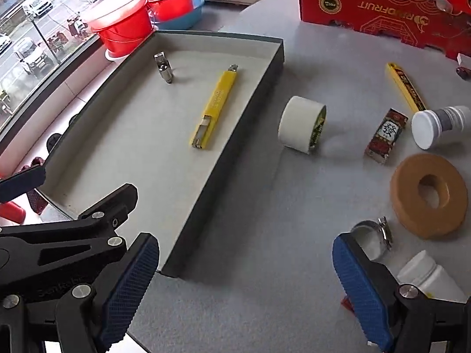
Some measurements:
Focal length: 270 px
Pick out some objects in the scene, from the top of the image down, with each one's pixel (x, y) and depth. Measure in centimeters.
red plastic bucket: [121, 38], 116.1 cm
yellow utility knife: [211, 113], 28.5 cm
white tape roll: [302, 121], 22.5 cm
gray tray: [138, 128], 30.2 cm
brown tape roll: [425, 221], 18.7 cm
metal hose clamp: [381, 227], 20.1 cm
white plastic bottle: [422, 271], 15.5 cm

